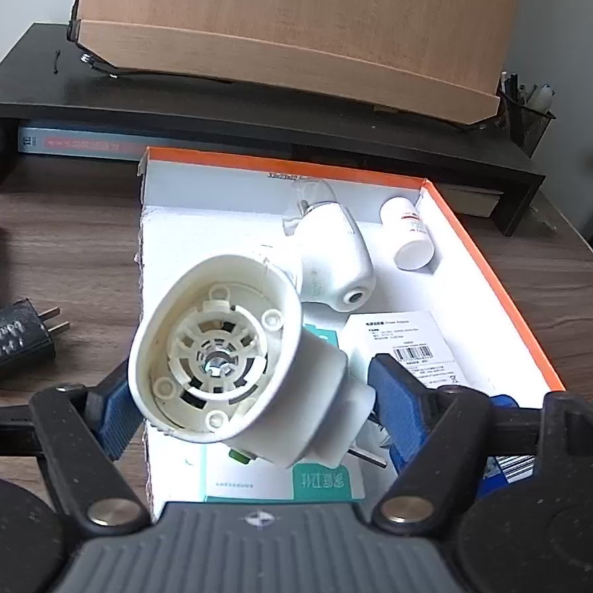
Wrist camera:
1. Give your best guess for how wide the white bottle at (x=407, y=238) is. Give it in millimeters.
32 millimeters
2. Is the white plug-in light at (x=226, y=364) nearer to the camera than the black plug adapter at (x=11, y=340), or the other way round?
the white plug-in light
